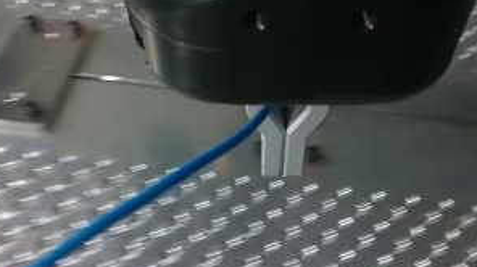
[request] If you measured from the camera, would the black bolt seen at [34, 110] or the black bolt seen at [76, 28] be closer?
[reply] the black bolt seen at [34, 110]
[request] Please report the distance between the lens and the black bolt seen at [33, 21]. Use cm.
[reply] approx. 34.6 cm
